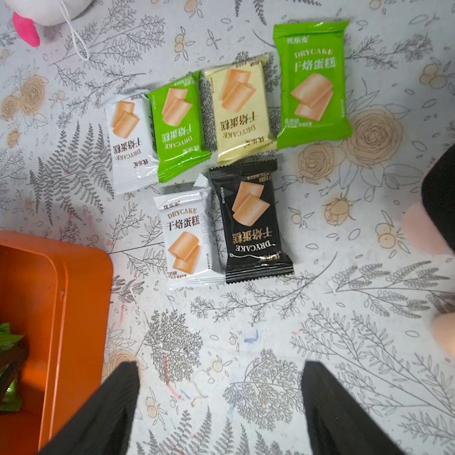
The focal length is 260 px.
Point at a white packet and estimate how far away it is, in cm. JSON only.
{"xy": [191, 252], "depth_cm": 21.5}
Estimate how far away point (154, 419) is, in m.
0.239
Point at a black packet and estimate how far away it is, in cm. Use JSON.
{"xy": [258, 258], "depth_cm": 19.7}
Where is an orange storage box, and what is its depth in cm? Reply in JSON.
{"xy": [41, 282], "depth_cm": 28.7}
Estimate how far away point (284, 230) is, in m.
0.206
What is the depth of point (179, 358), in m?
0.232
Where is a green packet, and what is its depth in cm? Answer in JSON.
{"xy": [308, 43], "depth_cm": 18.7}
